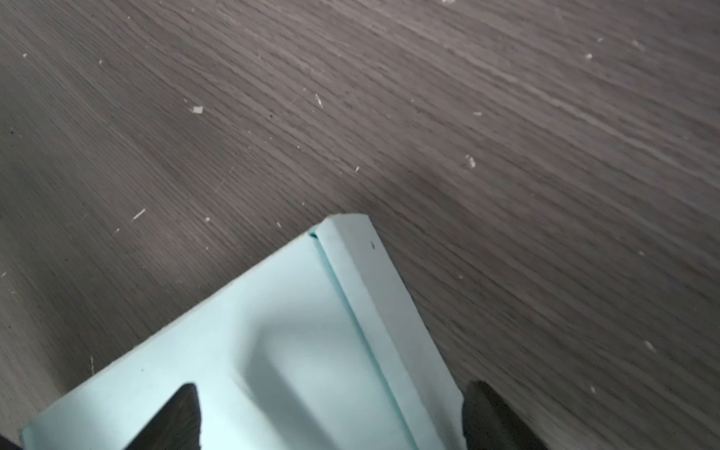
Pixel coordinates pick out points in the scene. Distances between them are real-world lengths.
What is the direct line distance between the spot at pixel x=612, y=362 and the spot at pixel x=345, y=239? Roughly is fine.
Approx. 9 cm.
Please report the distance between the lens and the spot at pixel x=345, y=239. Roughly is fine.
Approx. 10 cm.
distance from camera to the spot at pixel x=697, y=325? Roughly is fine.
Approx. 11 cm.
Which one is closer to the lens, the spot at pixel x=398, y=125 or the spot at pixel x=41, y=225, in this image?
The spot at pixel x=398, y=125.
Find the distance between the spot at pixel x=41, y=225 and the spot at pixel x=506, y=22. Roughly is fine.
Approx. 25 cm.
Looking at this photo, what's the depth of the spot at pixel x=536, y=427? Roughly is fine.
Approx. 13 cm.
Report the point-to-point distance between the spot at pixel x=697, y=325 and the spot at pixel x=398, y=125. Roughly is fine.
Approx. 10 cm.
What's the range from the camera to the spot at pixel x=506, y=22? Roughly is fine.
Approx. 12 cm.
